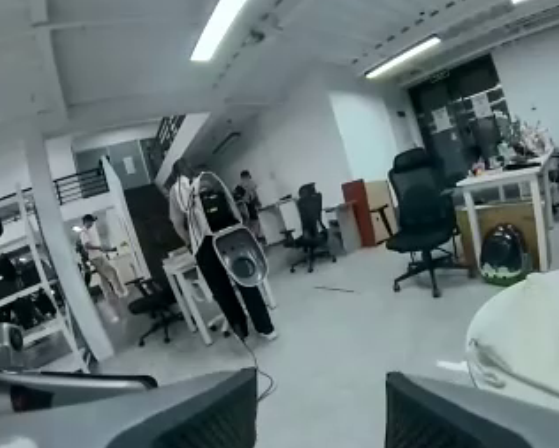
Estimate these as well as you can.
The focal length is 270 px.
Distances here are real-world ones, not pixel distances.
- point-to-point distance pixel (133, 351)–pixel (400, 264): 9.6 ft
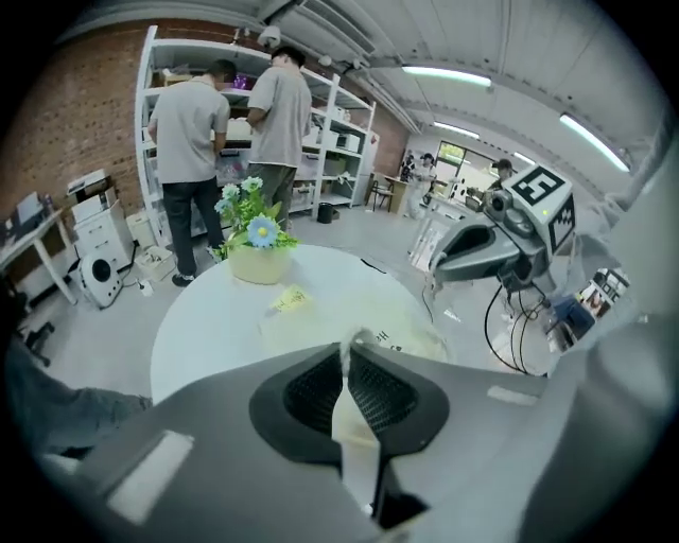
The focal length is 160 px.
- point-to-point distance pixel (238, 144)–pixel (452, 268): 6.3 ft
